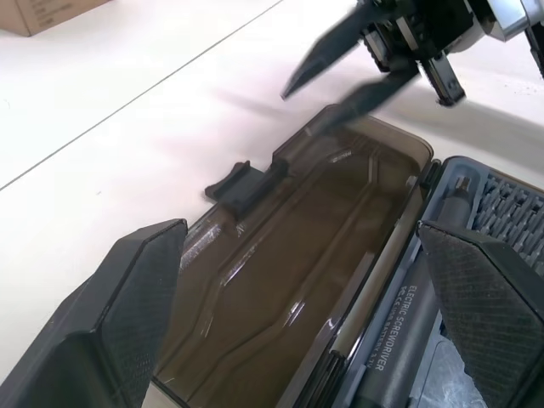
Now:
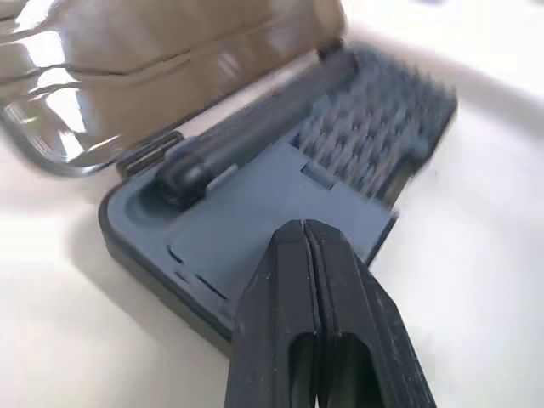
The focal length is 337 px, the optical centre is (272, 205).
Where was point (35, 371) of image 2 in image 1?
out of view
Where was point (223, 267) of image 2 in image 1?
out of view
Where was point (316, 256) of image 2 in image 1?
on the gripper
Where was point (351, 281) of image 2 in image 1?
on the gripper
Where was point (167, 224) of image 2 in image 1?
out of view
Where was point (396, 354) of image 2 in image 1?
on the gripper
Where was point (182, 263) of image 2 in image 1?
out of view
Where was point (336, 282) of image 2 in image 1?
on the gripper
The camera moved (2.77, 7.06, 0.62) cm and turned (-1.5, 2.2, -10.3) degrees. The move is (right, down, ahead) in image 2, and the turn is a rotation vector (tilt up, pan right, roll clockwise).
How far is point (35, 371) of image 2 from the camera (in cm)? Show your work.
Match in image 1: out of view, so can't triangulate
Depth ≈ 8.8 cm
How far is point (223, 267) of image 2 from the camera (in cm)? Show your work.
Match in image 1: out of view, so can't triangulate
Depth ≈ 9.7 cm
